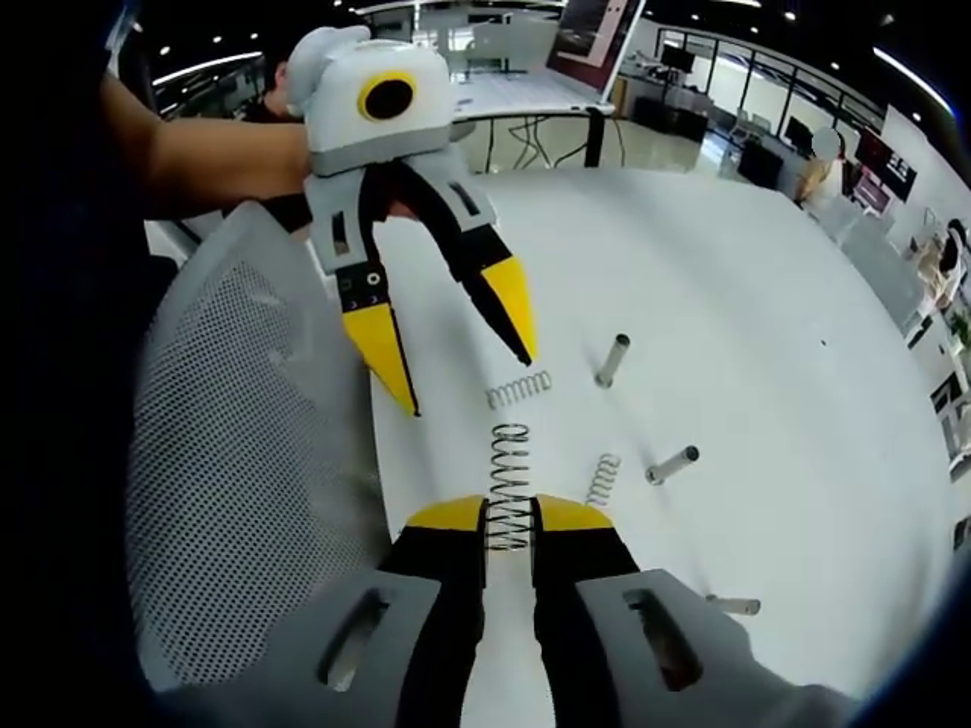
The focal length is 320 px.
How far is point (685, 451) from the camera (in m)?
0.173
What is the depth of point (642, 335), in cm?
29.6
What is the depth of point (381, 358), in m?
0.133
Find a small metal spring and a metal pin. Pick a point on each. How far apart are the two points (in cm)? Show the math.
Small metal spring: at (518, 390), depth ≈ 26.3 cm
Metal pin: at (659, 473), depth ≈ 20.4 cm
Offset in the image plane ≈ 11.7 cm
Depth offset = 26.3 - 20.4 = 5.9 cm
Total distance = sqrt(offset in the image plane^2 + depth offset^2) = sqrt(11.7^2 + 5.9^2) = 13.1 cm
